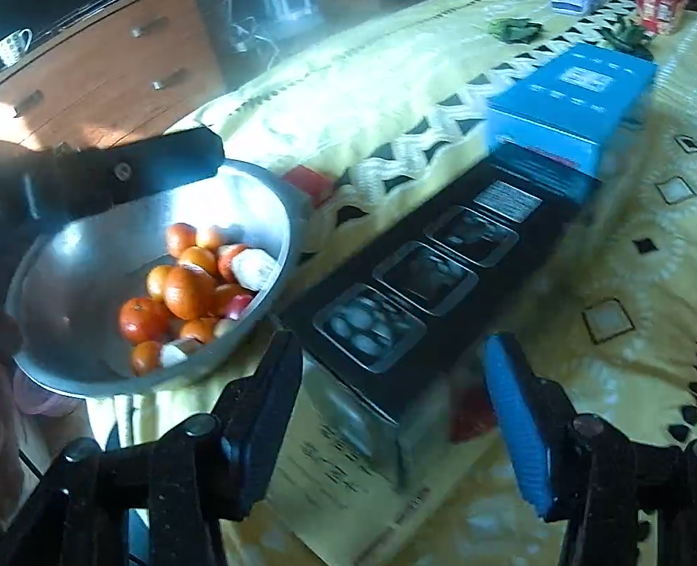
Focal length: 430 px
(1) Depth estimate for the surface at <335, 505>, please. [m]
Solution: 0.207
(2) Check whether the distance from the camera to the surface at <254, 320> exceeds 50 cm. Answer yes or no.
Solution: No.
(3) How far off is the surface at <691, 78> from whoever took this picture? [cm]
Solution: 47.6
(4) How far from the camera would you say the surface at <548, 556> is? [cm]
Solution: 18.8
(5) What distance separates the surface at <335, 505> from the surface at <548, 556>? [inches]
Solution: 5.0
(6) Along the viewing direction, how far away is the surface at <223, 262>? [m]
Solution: 0.373
